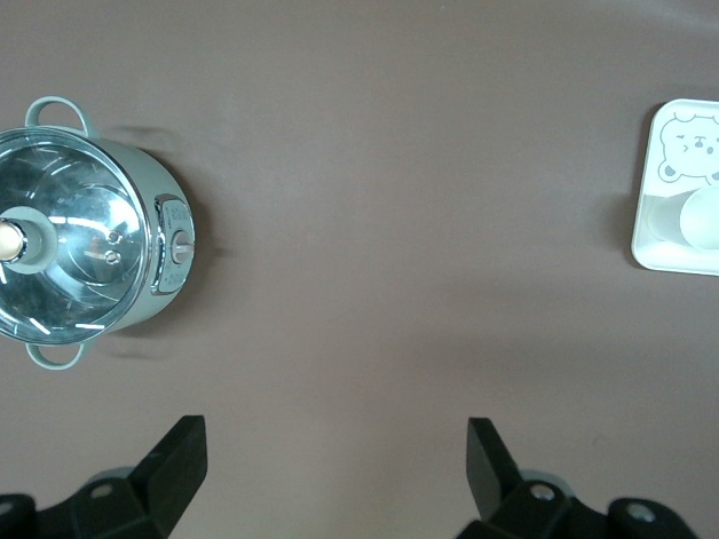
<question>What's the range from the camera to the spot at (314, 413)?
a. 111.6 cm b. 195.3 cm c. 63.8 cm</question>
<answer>c. 63.8 cm</answer>
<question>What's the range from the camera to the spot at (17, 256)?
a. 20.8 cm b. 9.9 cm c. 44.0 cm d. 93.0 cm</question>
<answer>c. 44.0 cm</answer>
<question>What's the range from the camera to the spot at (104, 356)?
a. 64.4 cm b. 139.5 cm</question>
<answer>a. 64.4 cm</answer>
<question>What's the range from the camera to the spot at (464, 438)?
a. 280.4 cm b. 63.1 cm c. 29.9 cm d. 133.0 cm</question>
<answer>b. 63.1 cm</answer>
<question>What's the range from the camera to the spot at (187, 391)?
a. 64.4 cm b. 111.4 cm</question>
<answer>a. 64.4 cm</answer>
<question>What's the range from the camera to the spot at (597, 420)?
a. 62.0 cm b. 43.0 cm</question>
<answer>a. 62.0 cm</answer>
